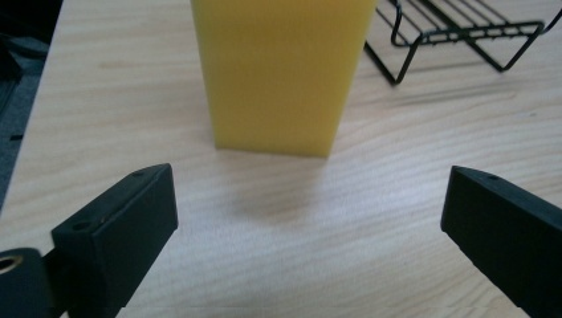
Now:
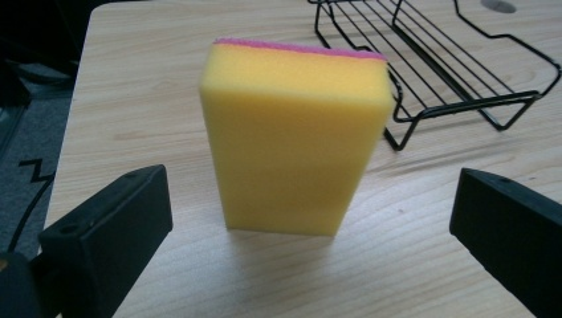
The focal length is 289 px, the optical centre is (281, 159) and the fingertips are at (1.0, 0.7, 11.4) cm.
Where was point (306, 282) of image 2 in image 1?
[298, 198]
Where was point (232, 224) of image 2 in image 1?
[221, 144]
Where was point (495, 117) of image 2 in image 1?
[495, 58]
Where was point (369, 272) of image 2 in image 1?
[363, 190]
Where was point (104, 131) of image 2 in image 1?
[89, 60]
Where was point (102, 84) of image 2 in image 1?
[88, 17]
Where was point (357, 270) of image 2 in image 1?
[351, 189]
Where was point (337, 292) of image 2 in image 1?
[329, 207]
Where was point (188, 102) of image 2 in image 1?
[179, 36]
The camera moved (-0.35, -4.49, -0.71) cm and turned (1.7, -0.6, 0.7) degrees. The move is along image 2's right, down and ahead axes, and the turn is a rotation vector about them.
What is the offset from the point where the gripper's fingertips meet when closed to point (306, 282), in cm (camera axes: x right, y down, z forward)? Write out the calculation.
In image 1: (298, 198)
Lens distortion: small
Corrected for the turn = (298, 198) rotated by (-1.7, 0.6, -0.7) degrees = (302, 207)
Parallax in y = 207 - 282 = -75 px
Pixels from centre = 207 - 159 = 48 px
Depth = (focal length * move down - pixels from centre * move ahead) / parallax = (289 * (-4.49) - 48 * (-0.71)) / (-75) = (-1297.61 - (-34.08)) / (-75) = -1263.53 / (-75) = 16.8 cm
Right of the camera = (x - centre x) * depth / focal length = (306 - 281) * 16.8 / 289 = 1.5 cm
Down from the camera = (y - centre y) * depth / focal length = (282 - 159) * 16.8 / 289 = 7.2 cm
From the fingertips = (right, down, depth) - fingertips = (1.5, 7.2, 16.8) - (1.0, 0.7, 11.4) = (0.5, 6.5, 5.4) cm
Between the fingers? no
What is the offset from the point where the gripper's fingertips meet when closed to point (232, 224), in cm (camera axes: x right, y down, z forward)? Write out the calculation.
In image 1: (221, 144)
Lens distortion: small
Corrected for the turn = (221, 144) rotated by (-1.7, 0.6, -0.7) degrees = (224, 153)
Parallax in y = 153 - 224 = -71 px
Pixels from centre = 153 - 159 = -6 px
Depth = (focal length * move down - pixels from centre * move ahead) / parallax = (289 * (-4.49) - (-6) * (-0.71)) / (-71) = (-1297.61 - 4.26) / (-71) = -1301.87 / (-71) = 18.3 cm
Right of the camera = (x - centre x) * depth / focal length = (232 - 281) * 18.3 / 289 = -3.1 cm
Down from the camera = (y - centre y) * depth / focal length = (224 - 159) * 18.3 / 289 = 4.1 cm
From the fingertips = (right, down, depth) - fingertips = (-3.1, 4.1, 18.3) - (1.0, 0.7, 11.4) = (-4.1, 3.4, 6.9) cm
Between the fingers? no
